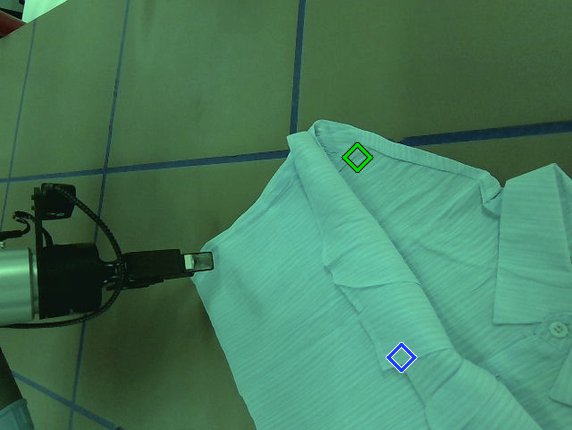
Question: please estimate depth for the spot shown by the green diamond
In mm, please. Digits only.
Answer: 437

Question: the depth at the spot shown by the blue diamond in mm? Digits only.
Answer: 373

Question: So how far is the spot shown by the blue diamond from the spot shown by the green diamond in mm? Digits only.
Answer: 202

